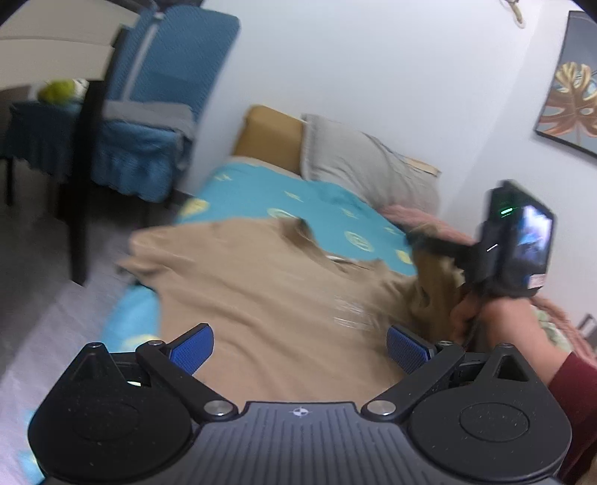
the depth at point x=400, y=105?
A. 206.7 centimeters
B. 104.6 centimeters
B.
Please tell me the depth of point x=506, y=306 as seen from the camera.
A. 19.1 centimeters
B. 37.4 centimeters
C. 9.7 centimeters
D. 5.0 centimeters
A.
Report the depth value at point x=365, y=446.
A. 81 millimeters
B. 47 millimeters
B.
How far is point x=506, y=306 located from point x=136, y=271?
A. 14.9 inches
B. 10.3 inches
A.
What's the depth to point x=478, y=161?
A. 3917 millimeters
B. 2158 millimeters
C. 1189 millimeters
C.
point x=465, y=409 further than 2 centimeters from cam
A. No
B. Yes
B.
